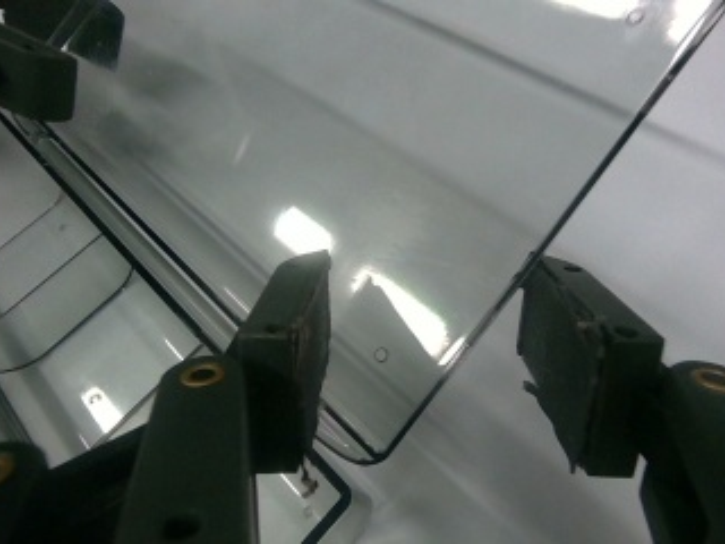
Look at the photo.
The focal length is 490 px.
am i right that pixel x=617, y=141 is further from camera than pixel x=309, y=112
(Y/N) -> N
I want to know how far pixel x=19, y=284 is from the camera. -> 19 centimetres
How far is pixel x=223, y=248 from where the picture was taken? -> 18 centimetres
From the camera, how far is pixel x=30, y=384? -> 17 centimetres
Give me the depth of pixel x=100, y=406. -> 16 centimetres
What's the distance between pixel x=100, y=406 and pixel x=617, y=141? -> 20 centimetres
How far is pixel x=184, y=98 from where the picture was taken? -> 23 centimetres
